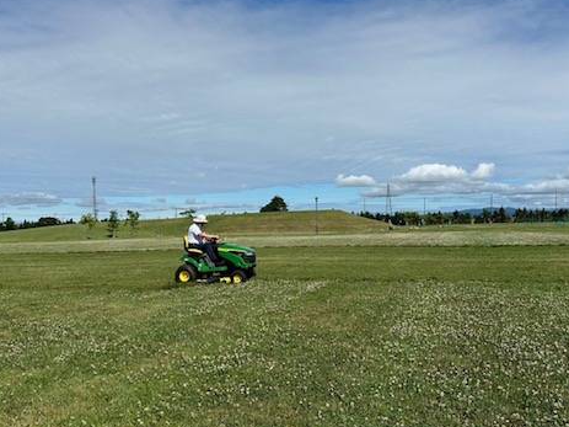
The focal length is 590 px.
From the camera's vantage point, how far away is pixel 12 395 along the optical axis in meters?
9.08

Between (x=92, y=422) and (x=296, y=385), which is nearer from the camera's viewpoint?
(x=92, y=422)

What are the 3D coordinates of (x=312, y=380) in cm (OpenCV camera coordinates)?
(46, 273, 960)

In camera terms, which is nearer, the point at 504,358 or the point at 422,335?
the point at 504,358

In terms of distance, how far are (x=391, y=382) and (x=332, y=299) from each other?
9.29 metres

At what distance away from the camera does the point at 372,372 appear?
10.0 m

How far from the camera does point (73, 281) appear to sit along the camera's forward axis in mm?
26728

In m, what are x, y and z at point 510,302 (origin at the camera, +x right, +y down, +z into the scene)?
(6.72, 2.64, 17.51)

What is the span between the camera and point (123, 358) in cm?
1132

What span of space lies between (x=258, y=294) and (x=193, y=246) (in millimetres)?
5132

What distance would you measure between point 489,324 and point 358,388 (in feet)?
20.4

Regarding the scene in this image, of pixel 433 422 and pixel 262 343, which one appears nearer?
pixel 433 422

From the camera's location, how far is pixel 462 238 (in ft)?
203

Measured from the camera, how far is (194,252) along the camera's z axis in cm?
2421

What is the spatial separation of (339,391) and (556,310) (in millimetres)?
9279

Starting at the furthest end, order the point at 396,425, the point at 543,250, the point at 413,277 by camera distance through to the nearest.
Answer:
the point at 543,250
the point at 413,277
the point at 396,425

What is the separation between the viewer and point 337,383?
31.0ft

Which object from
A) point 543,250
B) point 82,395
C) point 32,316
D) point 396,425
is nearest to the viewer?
point 396,425

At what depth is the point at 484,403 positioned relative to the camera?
27.4 ft

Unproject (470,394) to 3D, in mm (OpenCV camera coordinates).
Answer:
(2752, 2683, 8710)

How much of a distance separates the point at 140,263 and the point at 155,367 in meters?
26.8

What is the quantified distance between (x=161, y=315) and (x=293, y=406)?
856 cm

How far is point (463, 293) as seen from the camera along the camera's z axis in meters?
19.7
